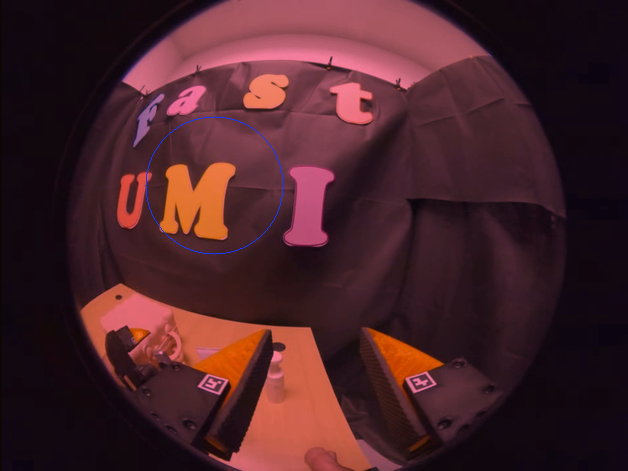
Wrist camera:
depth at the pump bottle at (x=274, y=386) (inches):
13.0
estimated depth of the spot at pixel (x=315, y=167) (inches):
29.0
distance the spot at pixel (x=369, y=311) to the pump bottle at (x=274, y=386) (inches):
24.1
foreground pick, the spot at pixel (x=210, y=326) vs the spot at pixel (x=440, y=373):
spot at pixel (x=440, y=373)
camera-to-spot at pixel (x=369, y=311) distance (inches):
33.4
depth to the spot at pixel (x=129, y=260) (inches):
26.0
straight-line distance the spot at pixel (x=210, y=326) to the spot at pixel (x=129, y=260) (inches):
19.6
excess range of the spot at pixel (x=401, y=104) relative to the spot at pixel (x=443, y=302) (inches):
5.7
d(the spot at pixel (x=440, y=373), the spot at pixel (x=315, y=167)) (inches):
29.8
